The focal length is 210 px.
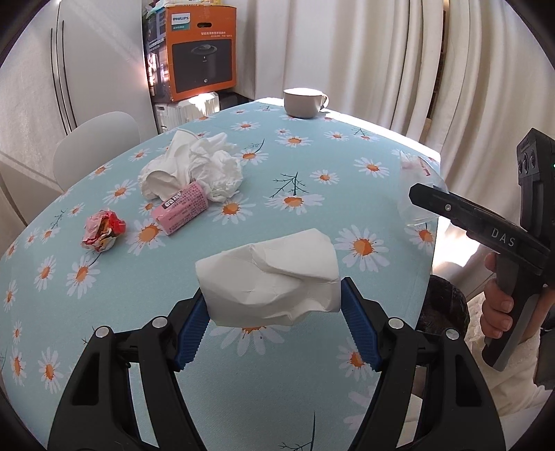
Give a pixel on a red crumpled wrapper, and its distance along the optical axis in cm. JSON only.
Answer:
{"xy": [102, 234], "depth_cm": 17.6}

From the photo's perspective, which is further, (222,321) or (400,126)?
(400,126)

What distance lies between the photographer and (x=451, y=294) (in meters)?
0.428

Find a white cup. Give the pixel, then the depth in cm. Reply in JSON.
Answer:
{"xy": [304, 102], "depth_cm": 45.8}

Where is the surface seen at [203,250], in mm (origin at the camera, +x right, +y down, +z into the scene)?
(-73, 25, 204)

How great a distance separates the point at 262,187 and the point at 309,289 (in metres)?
0.200

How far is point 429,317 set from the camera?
49.8 centimetres

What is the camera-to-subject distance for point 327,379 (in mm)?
123

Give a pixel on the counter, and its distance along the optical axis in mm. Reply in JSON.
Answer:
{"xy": [312, 146], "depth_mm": 375}

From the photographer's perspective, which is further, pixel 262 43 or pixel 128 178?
pixel 262 43

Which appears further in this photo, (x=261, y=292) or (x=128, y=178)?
(x=128, y=178)

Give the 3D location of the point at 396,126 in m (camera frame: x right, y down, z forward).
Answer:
(0.485, -0.403, 0.702)

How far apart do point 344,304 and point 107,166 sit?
1.642ft

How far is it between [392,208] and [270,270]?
0.749 ft

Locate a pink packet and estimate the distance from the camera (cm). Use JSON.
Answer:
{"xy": [182, 208], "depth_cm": 21.1}

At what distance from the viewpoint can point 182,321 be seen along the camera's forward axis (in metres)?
0.074

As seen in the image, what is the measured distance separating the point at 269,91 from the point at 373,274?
1159mm

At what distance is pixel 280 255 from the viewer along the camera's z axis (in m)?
0.101

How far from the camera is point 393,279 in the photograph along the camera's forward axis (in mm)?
183

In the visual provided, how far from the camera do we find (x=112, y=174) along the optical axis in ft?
1.033

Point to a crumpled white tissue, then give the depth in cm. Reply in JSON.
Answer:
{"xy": [269, 283], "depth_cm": 9.7}

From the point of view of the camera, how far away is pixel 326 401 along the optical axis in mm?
111
